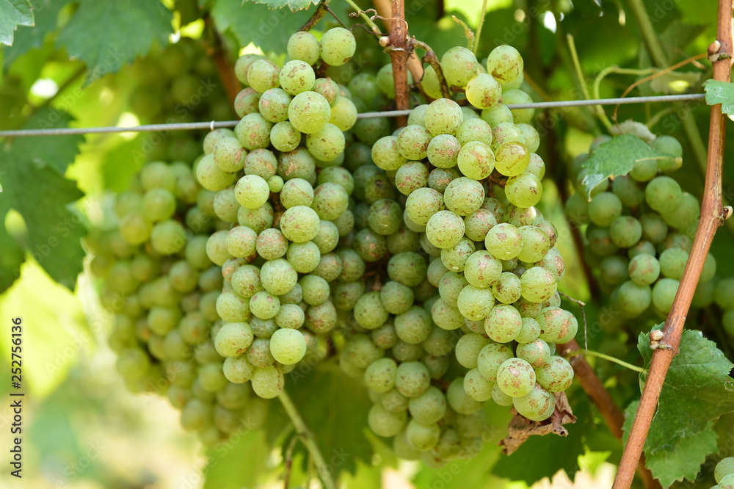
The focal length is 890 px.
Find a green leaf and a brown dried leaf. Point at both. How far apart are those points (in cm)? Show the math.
Green leaf: at (616, 159), depth ≈ 37.5 cm
Brown dried leaf: at (538, 427), depth ≈ 34.5 cm
Difference across the image ≈ 11.3 cm
Depth difference = 37.5 - 34.5 = 3.0 cm
Total distance = √(difference across the image² + depth difference²) = √(11.3² + 3.0²) = 11.7 cm
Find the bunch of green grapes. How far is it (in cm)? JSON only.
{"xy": [455, 266], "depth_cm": 33.7}
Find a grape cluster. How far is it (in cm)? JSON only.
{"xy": [169, 300], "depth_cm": 44.7}
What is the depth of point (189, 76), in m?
0.489
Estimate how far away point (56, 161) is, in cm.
48.9
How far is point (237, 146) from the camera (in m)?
0.361
